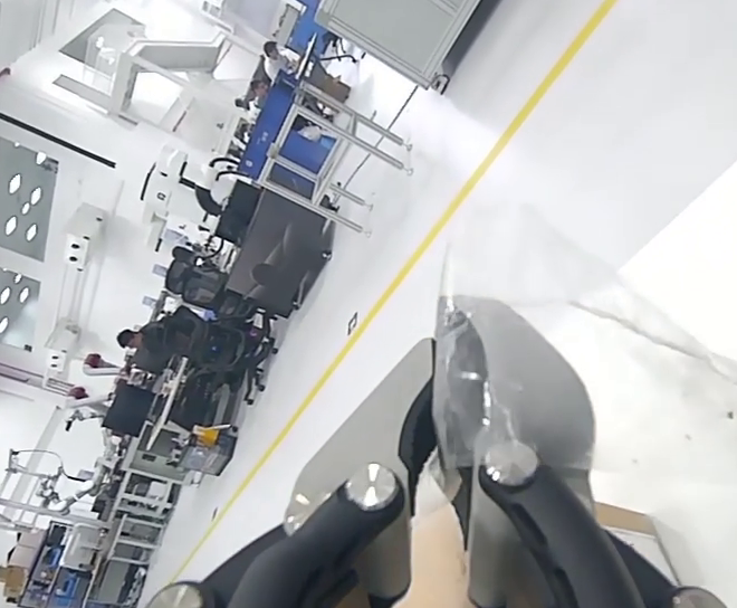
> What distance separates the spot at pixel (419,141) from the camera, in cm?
Around 335.5 cm.
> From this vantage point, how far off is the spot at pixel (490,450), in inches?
Its depth is about 3.4 in.
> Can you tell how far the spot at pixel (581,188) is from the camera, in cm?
The depth is 165.1 cm.
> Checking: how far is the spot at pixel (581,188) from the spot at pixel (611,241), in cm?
My estimate is 29.8 cm.
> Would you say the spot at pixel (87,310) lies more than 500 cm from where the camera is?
Yes.
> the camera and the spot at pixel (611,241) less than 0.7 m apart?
No.
